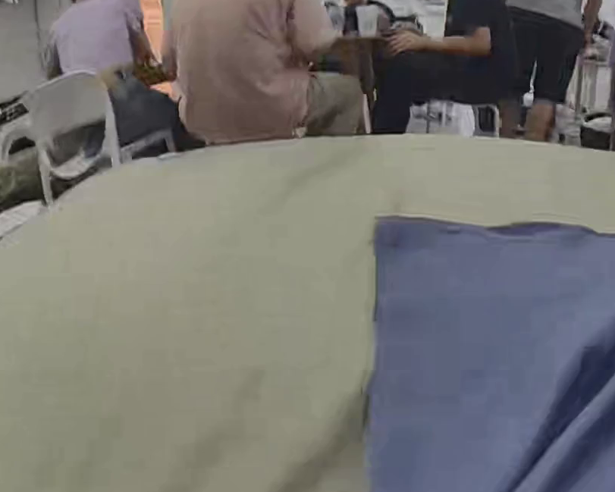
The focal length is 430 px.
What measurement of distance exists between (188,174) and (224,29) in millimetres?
665

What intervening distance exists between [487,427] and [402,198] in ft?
1.252

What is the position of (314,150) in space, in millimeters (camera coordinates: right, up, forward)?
(8, 190, 863)

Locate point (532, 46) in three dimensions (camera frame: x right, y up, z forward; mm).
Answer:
(964, 1012, 1763)

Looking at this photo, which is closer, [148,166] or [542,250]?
[542,250]

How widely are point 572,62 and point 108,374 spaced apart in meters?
2.248

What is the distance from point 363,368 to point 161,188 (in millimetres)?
641

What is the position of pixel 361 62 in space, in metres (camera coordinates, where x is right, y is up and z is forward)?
(0.195, 0.820, 1.839)

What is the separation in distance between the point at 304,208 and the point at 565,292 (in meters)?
0.330

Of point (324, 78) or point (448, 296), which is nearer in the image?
point (448, 296)

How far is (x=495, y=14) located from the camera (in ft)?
5.216

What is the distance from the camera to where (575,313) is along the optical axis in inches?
10.51

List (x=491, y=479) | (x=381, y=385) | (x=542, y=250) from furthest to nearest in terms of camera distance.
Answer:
(x=542, y=250) > (x=381, y=385) > (x=491, y=479)

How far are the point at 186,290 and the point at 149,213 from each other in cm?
30.6

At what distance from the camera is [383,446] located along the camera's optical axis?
0.653ft

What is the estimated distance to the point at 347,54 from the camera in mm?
1805

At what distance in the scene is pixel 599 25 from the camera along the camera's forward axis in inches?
82.50

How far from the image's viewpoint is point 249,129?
54.85 inches

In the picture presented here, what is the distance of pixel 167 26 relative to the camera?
4.409 ft

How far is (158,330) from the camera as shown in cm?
34.1

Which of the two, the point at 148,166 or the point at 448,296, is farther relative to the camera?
the point at 148,166

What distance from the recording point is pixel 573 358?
21.7cm

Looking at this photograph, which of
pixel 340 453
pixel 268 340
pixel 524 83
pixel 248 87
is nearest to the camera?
pixel 340 453
